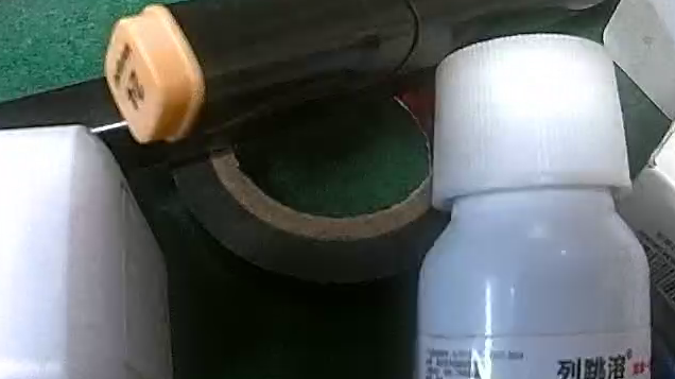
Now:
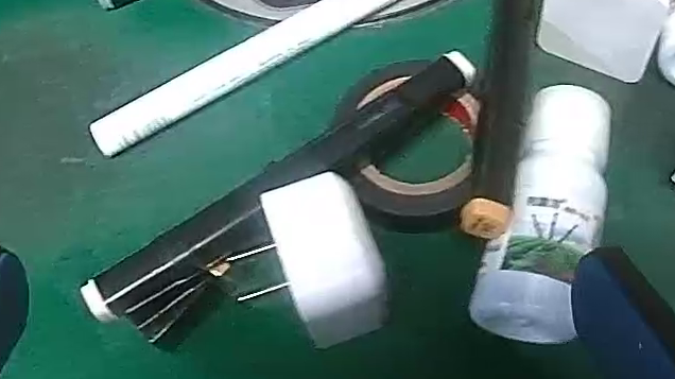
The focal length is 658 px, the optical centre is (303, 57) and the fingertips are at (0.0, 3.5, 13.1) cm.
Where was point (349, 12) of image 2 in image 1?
out of view
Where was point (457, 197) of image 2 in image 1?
[368, 260]
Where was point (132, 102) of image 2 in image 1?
out of view
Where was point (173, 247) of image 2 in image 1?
out of view
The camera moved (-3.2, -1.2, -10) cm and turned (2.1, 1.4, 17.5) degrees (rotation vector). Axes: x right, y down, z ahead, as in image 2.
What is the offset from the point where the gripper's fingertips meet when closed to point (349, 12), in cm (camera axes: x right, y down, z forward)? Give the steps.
Same point in image 1: out of view, so can't triangulate
Estimated depth ≈ 25.9 cm
Right of the camera = (x − centre x) × depth ÷ focal length = (349 − 303) × 25.9 ÷ 658 = 1.8 cm
Down from the camera = (y − centre y) × depth ÷ focal length = (12 − 57) × 25.9 ÷ 658 = -1.8 cm
Offset = (right, down, depth) − fingertips = (1.8, -1.8, 25.9) − (0.0, 3.5, 13.1) = (1.8, -5.3, 12.8) cm
Would closing now pinch that exact spot? no
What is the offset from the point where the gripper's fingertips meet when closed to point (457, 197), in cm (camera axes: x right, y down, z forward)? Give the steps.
Same point in image 1: (368, 260)
Lens distortion: small
Corrected for the turn = (368, 260) rotated by (-2.1, -1.4, -17.5) degrees = (415, 259)
Shift in y = 259 − 197 = 62 px
Pixels from centre = 259 − 57 = 202 px
Depth = (focal length × move down − pixels from centre × move ahead) ÷ shift = (658 × (-1.2) − 202 × (-10)) ÷ 62 = (-789.6 − (-2020)) ÷ 62 = 1230.4 ÷ 62 = 19.8 cm
Right of the camera ≈ 4.8 cm
Down from the camera ≈ 4.4 cm
Offset = (right, down, depth) − fingertips = (4.8, 4.4, 19.8) − (0.0, 3.5, 13.1) = (4.8, 0.9, 6.7) cm
Would closing now pinch that exact spot? no
